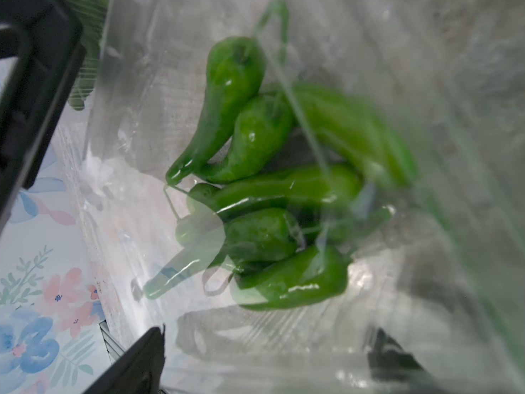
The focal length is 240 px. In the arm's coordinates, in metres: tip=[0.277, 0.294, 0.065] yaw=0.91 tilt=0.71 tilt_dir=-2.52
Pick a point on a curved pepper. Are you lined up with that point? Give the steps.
Curved pepper: pixel (264, 122)
Going straight down, the gripper lands at: (332, 280)
Gap right in the image ~ -0.019 m
Gap up in the image ~ 0.078 m
Image right, in the arm's axes = (cos(yaw), sin(yaw)) = (cos(0.91), sin(0.91)) = (0.614, 0.790)
Image up, in the arm's axes = (-sin(yaw), cos(yaw)) = (-0.790, 0.614)
Move = gap right * image right + gap up * image up = -0.019 * (0.614, 0.790) + 0.078 * (-0.790, 0.614) = (-0.073, 0.033) m
New position = tip + move = (0.277, 0.294) + (-0.073, 0.033) = (0.204, 0.327) m
Distance to move = sqrt((-0.073)**2 + 0.033**2) = 0.080 m
Lined up (within 0.02 m)? 0.080 >= 0.02, so no
